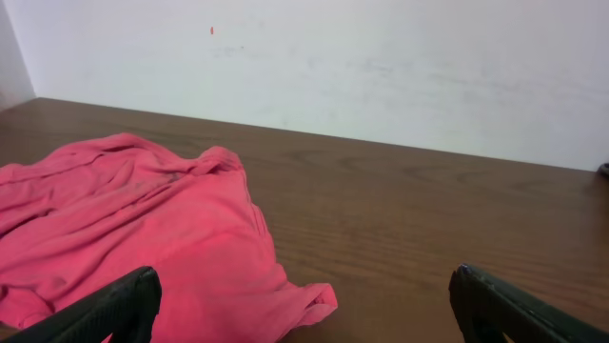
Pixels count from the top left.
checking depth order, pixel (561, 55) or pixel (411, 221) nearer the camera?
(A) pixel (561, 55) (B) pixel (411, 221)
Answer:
B
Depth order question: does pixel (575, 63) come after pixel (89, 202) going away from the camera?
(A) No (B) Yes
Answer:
B
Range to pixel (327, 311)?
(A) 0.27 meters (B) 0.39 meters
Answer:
A
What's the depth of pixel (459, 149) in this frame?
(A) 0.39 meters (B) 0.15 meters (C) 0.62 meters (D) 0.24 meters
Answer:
C
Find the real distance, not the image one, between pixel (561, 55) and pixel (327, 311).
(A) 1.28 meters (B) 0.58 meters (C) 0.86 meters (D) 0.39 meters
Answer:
B
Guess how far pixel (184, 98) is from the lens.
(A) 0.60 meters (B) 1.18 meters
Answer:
A
